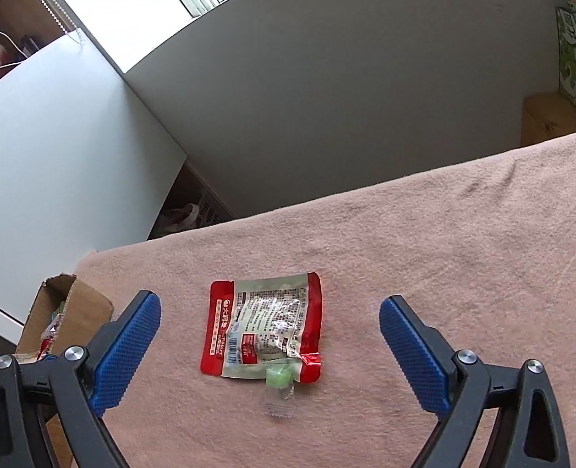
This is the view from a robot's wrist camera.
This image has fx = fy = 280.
1. How far from the surface at column 152, row 355 is the surface at column 332, row 276?
About 0.179 m apart.
2. What's the camera depth reading for the surface at column 254, row 175?
The surface at column 254, row 175 sits about 0.819 m away.
3. I want to know how far the surface at column 152, row 355 is from the camera.
0.224 m, roughly.
4. Which has more distance from the camera: the surface at column 332, row 276 or the surface at column 163, row 177?
The surface at column 163, row 177 is more distant.
